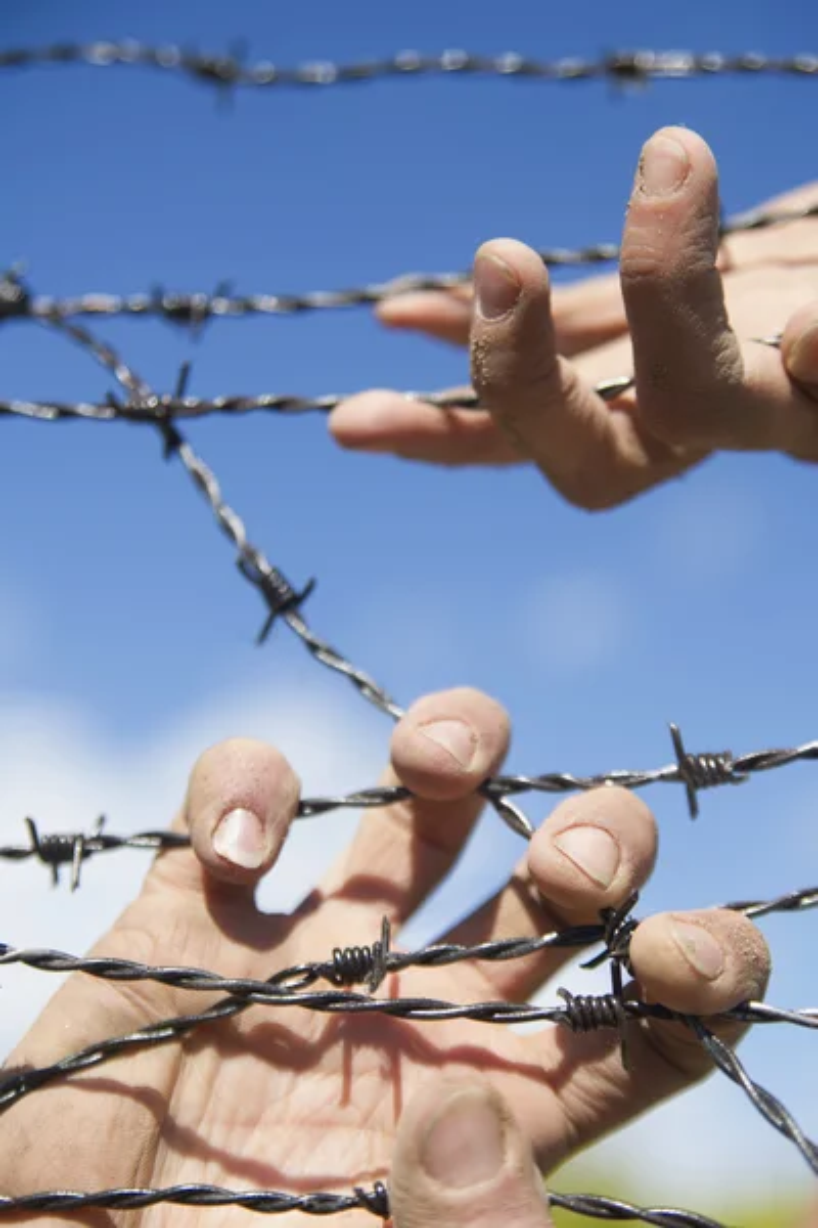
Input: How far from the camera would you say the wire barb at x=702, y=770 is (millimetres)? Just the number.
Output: 320
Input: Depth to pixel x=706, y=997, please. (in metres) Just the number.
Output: 0.287
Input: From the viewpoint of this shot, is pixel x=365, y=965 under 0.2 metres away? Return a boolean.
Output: False
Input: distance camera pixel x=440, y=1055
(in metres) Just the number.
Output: 0.326
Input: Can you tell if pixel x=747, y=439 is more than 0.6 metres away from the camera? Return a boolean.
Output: False
